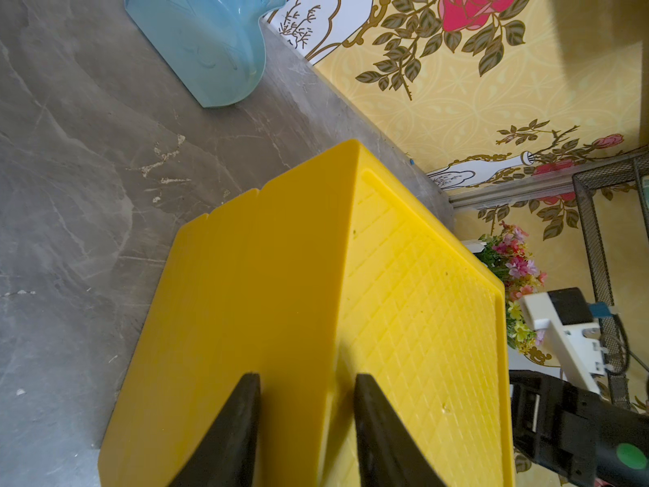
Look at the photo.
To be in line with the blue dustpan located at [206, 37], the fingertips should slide 11 cm to the left.
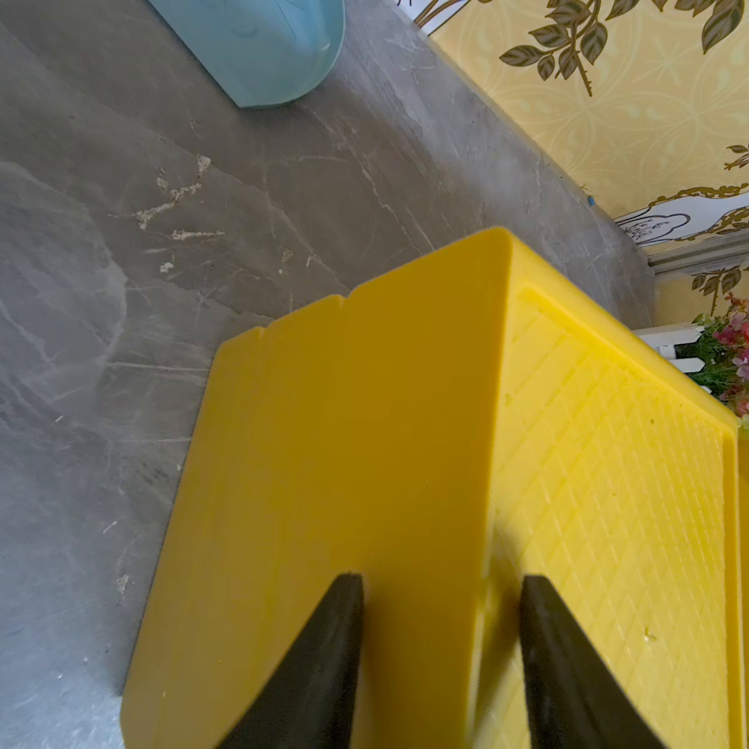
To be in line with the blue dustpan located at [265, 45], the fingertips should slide 11 cm to the left.
